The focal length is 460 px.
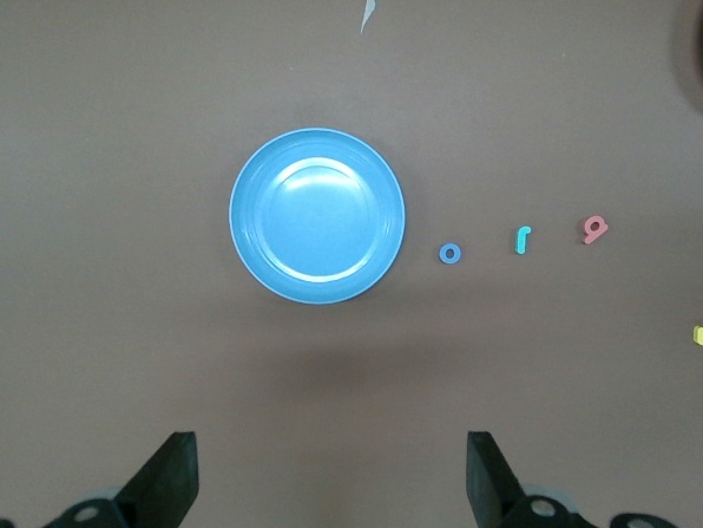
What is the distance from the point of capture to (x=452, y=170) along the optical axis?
530mm

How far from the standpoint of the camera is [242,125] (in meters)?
0.525

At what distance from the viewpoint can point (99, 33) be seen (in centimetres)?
51.3

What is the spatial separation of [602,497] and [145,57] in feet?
2.558

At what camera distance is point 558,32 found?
0.505 meters

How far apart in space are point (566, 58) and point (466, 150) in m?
0.151

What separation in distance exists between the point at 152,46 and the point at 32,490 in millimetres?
572

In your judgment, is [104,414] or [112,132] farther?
[104,414]

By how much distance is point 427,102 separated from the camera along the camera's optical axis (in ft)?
1.702

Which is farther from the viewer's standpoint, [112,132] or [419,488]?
[419,488]

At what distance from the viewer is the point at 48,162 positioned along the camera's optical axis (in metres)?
0.533

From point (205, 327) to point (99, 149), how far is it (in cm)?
23.9

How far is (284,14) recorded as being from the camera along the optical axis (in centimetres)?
50.7

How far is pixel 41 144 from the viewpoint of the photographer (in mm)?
530

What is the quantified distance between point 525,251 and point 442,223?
4.14 inches

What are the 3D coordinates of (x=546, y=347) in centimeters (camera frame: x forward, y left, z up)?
(55.8, -24.2, -10.4)

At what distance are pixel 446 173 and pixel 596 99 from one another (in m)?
0.190

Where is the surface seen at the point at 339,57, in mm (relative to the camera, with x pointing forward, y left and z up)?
(513, 14, 231)

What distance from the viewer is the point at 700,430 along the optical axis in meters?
0.570

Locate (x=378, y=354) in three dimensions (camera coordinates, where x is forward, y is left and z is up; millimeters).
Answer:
(561, -33, -112)

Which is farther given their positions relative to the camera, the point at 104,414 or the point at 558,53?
the point at 104,414
